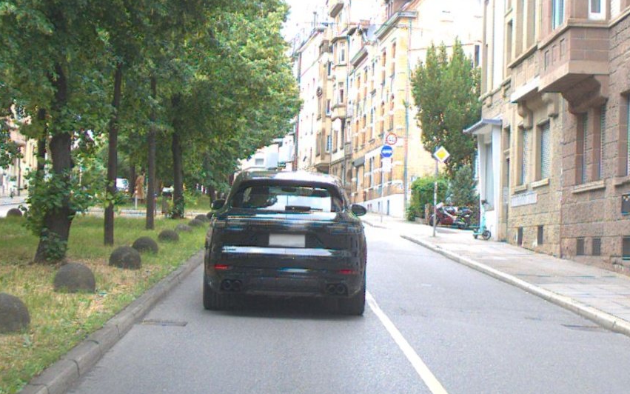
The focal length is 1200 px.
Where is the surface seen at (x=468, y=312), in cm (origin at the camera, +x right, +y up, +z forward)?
(206, -147, 1606)

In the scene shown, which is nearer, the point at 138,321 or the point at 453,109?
the point at 138,321

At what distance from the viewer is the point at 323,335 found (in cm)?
1243

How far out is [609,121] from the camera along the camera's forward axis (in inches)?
986

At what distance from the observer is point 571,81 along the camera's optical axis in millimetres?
26187

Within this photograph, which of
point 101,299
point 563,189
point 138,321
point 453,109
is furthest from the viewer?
point 453,109

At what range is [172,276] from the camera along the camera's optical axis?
1826cm

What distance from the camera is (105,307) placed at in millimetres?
13062

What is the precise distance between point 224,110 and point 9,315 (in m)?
27.1

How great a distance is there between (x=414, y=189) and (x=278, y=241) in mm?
46894

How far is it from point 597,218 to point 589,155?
146 centimetres

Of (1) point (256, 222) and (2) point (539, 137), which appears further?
(2) point (539, 137)

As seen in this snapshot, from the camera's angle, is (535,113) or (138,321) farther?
(535,113)

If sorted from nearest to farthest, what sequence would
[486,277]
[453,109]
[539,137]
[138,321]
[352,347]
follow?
[352,347] < [138,321] < [486,277] < [539,137] < [453,109]

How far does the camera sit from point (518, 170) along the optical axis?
1379 inches

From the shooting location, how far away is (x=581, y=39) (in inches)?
986

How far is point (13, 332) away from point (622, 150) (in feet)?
54.4

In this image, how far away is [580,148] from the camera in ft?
91.2

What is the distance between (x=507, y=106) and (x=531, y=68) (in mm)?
5929

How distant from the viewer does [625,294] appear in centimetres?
1881

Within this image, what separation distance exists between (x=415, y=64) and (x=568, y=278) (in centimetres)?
5156

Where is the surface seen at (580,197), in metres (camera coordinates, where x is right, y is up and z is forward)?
(6.09, 0.00, 27.52)

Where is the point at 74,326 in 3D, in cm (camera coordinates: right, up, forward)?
(-219, -113, 1093)
